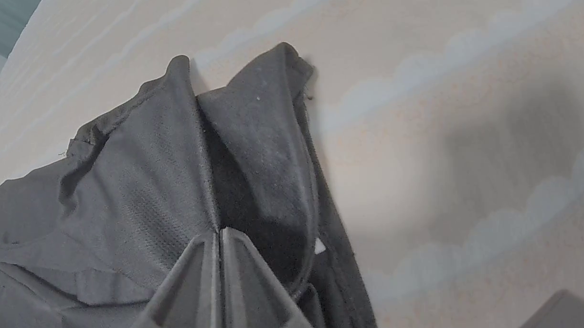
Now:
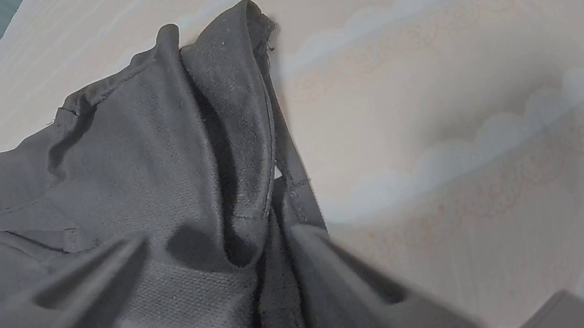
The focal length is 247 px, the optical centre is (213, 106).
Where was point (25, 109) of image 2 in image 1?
[33, 135]
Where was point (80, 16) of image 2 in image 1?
[89, 39]
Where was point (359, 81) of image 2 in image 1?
[411, 143]
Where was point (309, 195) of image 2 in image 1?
[354, 271]
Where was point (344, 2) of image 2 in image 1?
[389, 45]
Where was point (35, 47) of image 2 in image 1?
[43, 67]
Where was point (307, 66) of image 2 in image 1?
[352, 122]
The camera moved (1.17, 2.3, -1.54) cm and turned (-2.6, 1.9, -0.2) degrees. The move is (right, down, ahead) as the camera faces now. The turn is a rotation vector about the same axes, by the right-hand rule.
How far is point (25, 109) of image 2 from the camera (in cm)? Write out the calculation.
Same point in image 1: (33, 135)
Lens distortion: too large to triangulate
Depth by eye ~ 33.6 cm
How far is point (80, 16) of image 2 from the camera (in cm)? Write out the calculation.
Same point in image 1: (89, 39)
Lens distortion: too large to triangulate
Depth by eye ~ 34.1 cm
